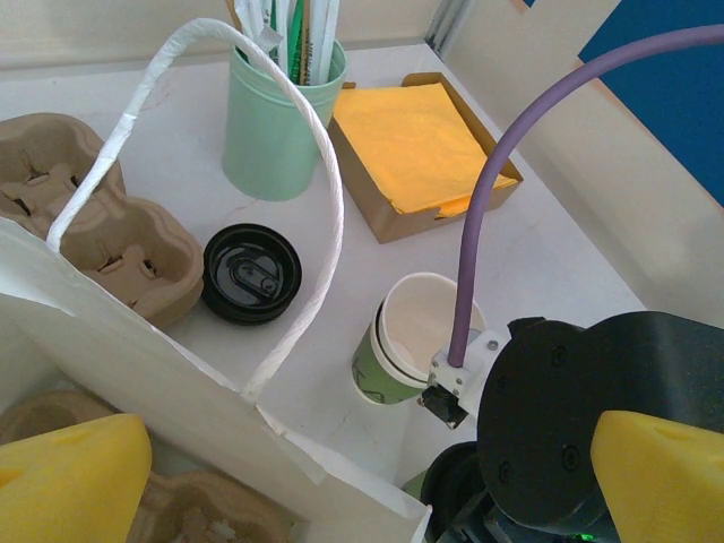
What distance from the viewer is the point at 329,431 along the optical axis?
0.393 metres

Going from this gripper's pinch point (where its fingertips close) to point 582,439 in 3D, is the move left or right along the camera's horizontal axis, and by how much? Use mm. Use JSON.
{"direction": "right", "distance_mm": 53}

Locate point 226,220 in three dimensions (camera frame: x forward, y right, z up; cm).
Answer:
(47.1, -14.4, 5.4)

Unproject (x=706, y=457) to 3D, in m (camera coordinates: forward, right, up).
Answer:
(0.070, 0.054, -0.030)

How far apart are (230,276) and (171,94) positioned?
0.277 metres

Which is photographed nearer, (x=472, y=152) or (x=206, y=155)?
(x=206, y=155)

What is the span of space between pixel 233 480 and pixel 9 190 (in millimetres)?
305

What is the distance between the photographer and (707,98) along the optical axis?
539 millimetres

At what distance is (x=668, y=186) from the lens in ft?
1.973

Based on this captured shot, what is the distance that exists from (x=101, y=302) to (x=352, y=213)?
15.74 inches

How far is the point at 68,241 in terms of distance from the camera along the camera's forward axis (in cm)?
33.4

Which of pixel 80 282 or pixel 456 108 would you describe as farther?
pixel 456 108

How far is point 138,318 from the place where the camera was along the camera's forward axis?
13.5 cm

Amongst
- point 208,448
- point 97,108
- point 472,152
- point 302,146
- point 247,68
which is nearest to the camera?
point 208,448

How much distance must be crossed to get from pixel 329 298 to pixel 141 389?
25.7 cm

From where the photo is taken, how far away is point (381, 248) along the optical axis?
0.516 metres

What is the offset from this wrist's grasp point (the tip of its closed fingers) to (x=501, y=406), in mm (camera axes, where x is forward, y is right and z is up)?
(50, 43, -9)

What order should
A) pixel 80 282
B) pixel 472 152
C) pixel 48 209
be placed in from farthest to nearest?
pixel 472 152, pixel 48 209, pixel 80 282

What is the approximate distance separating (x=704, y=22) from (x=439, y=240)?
0.402 metres

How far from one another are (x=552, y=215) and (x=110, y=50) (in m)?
0.627

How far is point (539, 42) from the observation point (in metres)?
0.684

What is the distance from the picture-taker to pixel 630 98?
1.989ft

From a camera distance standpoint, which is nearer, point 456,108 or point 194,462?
point 194,462

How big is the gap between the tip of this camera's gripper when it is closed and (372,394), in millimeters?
315

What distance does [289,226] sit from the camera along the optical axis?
49.1cm

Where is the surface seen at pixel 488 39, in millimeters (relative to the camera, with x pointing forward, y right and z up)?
(754, 214, 396)

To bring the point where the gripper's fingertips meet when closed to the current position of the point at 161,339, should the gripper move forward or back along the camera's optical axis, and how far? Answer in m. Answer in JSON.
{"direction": "forward", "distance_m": 0.042}
